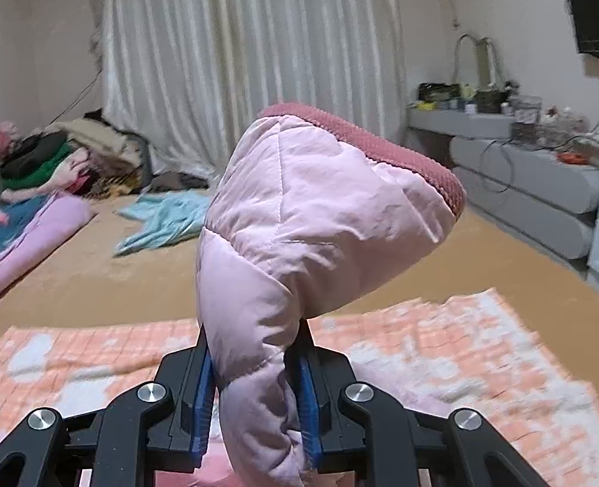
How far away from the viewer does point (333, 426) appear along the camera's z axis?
73 mm

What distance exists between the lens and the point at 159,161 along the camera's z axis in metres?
2.442

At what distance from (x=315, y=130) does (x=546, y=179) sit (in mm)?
1629

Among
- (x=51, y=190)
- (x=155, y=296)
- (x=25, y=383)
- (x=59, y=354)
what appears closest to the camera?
(x=25, y=383)

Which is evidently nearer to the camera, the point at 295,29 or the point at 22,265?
the point at 22,265

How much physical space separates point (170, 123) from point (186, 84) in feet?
1.015

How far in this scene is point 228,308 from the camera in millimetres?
94

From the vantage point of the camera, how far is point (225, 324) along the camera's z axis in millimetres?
93

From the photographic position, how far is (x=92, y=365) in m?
0.498

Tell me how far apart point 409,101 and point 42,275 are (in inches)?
105.69

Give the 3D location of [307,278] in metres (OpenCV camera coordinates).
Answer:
(0.002, 0.009, 0.094)

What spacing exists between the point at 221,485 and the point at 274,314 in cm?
32.0

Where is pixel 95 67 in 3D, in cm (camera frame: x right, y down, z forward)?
(-152.5, -135.7, 221.9)

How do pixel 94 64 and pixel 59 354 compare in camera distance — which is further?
pixel 94 64

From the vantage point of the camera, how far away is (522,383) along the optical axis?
39.7 centimetres

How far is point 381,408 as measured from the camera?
73 mm

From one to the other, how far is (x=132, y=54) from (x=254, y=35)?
35.51 inches

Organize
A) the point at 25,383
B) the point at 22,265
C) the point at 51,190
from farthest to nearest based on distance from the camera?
the point at 51,190, the point at 22,265, the point at 25,383

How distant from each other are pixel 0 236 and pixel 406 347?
1.122 m

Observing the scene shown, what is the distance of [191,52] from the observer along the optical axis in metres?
2.219

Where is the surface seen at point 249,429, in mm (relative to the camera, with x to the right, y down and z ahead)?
(-12, 50, 87)

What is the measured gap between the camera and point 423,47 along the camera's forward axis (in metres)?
2.488
